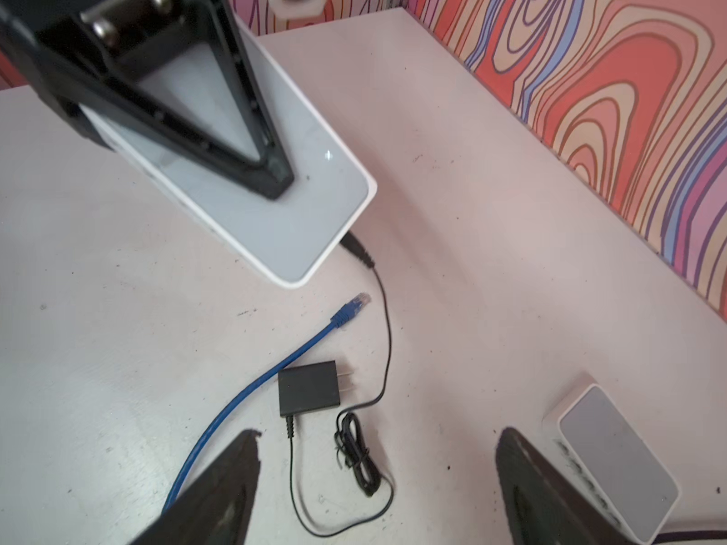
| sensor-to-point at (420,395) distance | 0.286 m |
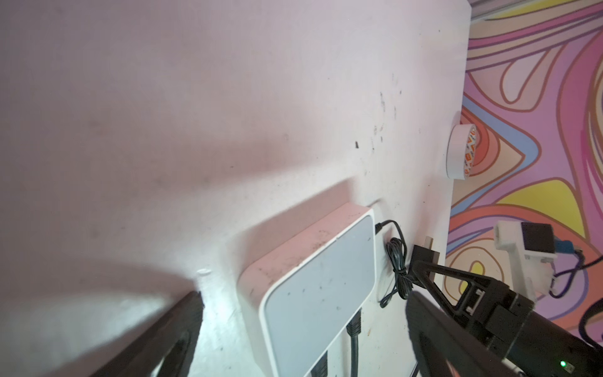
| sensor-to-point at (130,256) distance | 0.078 m |
